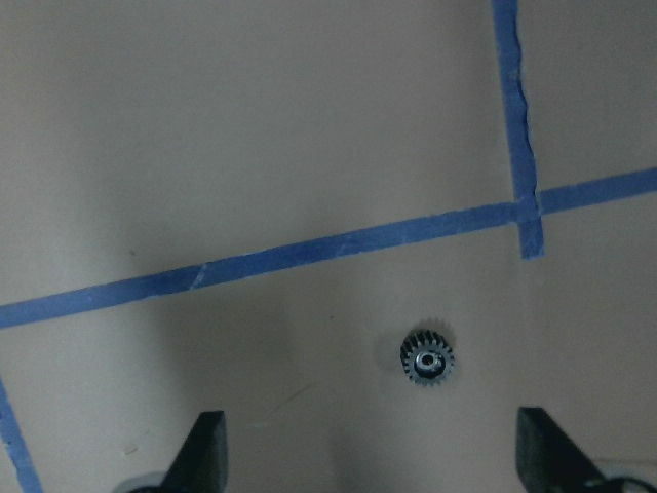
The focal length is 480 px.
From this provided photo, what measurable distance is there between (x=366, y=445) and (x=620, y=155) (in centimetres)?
16.5

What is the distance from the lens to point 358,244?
0.198 meters

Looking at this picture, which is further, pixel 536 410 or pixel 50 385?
pixel 50 385

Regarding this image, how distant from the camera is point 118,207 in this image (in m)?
0.194

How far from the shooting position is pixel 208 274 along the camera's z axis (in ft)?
0.658

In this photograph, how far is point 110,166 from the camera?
0.626 ft

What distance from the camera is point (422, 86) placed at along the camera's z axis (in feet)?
0.608

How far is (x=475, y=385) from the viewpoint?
0.213 meters

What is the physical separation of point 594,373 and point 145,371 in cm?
20.0

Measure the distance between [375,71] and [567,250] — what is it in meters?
0.108

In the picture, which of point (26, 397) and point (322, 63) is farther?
point (26, 397)

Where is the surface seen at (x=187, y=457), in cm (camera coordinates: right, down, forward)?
(-3.6, 5.2, 11.8)

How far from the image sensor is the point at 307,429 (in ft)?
0.711

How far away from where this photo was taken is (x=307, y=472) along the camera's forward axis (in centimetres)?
22.1

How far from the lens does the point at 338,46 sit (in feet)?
0.597

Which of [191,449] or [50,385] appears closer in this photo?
[191,449]

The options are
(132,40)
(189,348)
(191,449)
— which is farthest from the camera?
(189,348)

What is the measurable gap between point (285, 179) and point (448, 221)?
0.069 metres

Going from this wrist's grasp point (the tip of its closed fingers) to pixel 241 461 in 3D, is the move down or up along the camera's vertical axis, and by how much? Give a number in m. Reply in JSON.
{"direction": "down", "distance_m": 0.041}

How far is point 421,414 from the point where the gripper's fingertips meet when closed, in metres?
0.065

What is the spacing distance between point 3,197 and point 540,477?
217 millimetres

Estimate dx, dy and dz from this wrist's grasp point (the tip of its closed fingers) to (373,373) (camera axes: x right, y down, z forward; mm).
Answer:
(6, -2, 51)

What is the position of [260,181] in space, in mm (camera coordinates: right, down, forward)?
(-29, -27, 193)

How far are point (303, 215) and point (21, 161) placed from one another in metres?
0.115

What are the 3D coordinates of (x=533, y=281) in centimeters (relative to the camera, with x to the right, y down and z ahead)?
(8.6, 1.4, 20.3)

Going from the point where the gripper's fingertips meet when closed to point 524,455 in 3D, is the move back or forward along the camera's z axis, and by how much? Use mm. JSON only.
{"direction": "back", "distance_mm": 21}

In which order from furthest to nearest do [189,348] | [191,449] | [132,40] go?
[189,348]
[132,40]
[191,449]
